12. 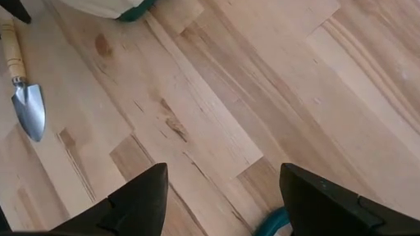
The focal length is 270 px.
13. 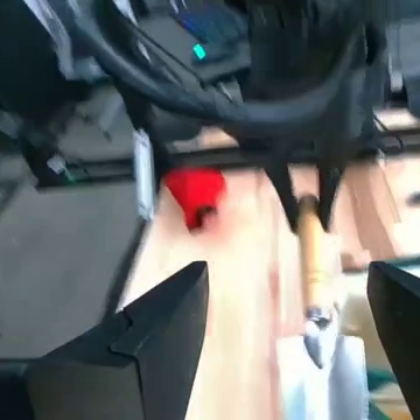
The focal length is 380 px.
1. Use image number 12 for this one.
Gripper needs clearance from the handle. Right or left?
right
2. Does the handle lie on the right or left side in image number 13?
right
